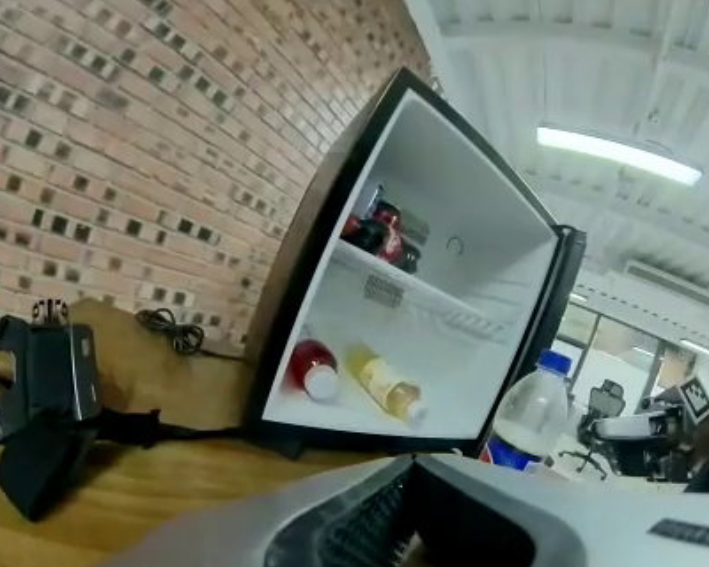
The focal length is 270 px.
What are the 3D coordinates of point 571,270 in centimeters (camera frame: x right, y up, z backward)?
(39.8, 3.7, -39.9)

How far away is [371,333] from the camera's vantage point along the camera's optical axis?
1.787 ft

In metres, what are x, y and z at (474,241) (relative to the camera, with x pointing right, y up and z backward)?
(0.282, 0.106, -0.600)

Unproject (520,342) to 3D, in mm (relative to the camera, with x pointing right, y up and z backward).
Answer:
(298, -103, -416)

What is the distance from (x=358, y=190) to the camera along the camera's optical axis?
0.282 m

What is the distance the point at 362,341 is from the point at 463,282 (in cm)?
27.5

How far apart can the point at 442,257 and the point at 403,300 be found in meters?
0.135

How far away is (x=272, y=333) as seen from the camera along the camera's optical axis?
0.269 meters

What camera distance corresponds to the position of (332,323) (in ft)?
1.680

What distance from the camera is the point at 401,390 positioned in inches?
14.79

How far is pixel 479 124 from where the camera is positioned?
2.250 m

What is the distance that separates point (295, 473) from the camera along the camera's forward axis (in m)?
0.266

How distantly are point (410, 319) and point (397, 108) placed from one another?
16.11 inches

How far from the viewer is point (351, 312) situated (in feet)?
1.726

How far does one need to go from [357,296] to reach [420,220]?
0.213 metres

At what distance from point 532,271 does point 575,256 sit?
0.088 metres

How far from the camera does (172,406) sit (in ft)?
0.937
